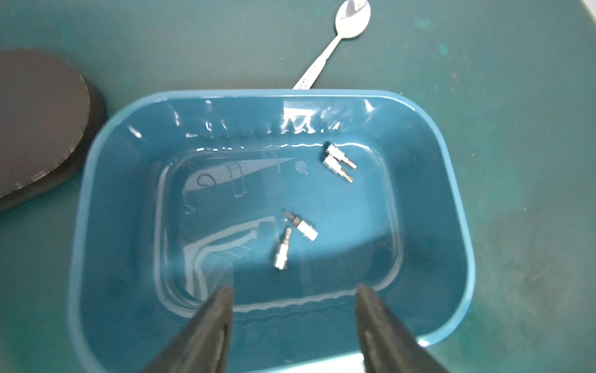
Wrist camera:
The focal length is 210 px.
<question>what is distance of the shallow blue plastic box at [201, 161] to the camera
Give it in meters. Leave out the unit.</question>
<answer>0.186</answer>
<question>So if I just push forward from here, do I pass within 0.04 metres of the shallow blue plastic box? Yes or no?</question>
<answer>no</answer>
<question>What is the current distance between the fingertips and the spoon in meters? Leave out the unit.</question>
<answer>0.272</answer>
